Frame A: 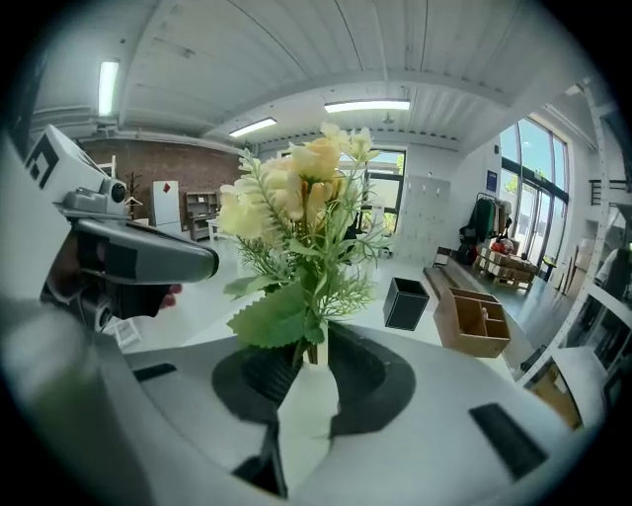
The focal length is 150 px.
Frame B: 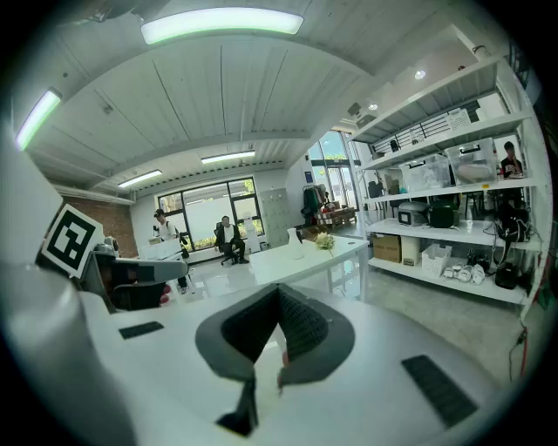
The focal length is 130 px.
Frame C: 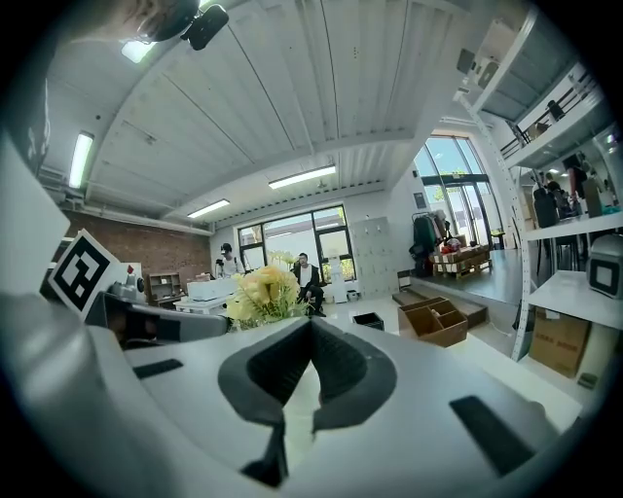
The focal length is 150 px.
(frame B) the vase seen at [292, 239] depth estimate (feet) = 2.7
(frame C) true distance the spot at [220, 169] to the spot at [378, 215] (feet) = 11.8
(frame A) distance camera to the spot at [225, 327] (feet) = 1.0
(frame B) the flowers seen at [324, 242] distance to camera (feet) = 2.9
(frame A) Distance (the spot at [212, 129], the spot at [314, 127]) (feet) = 7.6
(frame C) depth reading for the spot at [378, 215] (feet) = 11.6
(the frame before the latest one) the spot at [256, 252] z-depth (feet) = 13.0
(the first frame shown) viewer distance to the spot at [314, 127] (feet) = 9.5
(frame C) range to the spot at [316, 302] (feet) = 8.7
